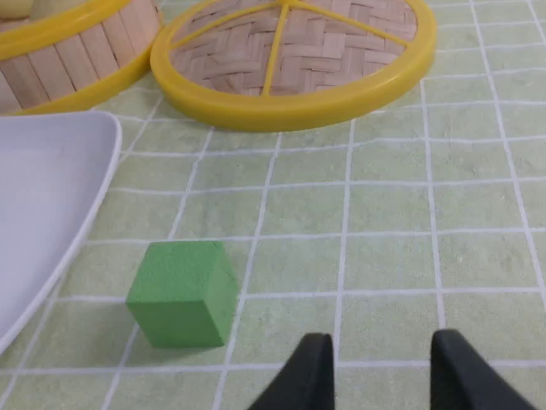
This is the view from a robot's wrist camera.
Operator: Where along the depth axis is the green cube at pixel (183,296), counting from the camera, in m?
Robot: Close to 0.240 m.
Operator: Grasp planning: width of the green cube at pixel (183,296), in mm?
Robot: 52 mm, roughly.
